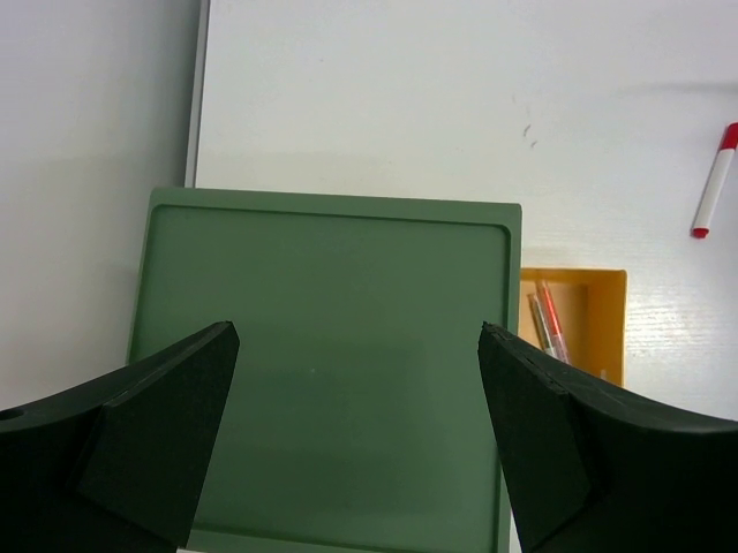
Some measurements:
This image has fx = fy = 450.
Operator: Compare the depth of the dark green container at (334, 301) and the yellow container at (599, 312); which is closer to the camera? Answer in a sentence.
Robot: In the comparison between the dark green container at (334, 301) and the yellow container at (599, 312), the closer to the camera is the dark green container.
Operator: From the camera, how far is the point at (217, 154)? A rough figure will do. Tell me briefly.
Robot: The depth at the point at (217, 154) is 49 cm.
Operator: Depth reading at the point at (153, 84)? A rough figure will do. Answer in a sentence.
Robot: From the lens, the point at (153, 84) is about 52 cm away.
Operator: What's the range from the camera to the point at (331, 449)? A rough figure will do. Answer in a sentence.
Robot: The point at (331, 449) lies at roughly 22 cm from the camera.
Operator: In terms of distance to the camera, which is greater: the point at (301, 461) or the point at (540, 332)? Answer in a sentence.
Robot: Of the point at (301, 461) and the point at (540, 332), the one with the larger depth is the point at (540, 332).
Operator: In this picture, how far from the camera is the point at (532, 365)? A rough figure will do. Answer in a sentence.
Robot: The point at (532, 365) lies at roughly 10 cm from the camera.
